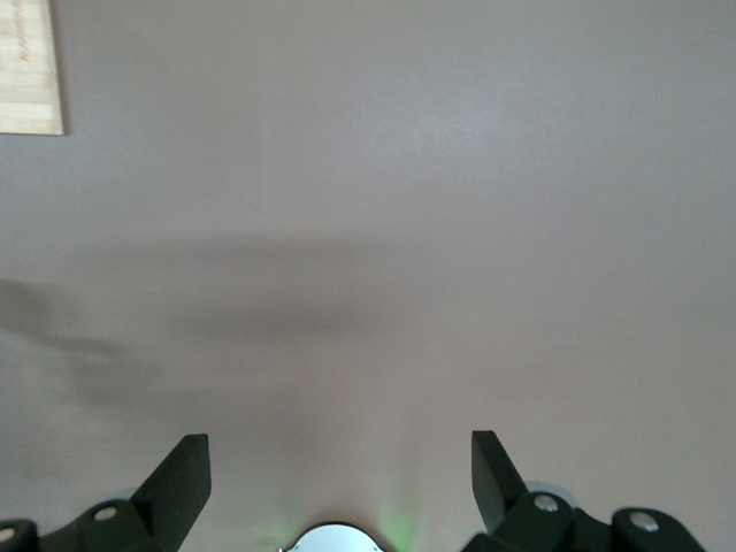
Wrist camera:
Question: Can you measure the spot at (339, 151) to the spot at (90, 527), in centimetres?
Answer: 52.3

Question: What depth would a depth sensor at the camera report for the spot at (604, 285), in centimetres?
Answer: 60.2

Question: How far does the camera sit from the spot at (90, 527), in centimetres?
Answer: 9.9

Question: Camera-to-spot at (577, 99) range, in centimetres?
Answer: 54.9

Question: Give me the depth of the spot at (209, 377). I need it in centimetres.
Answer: 65.2

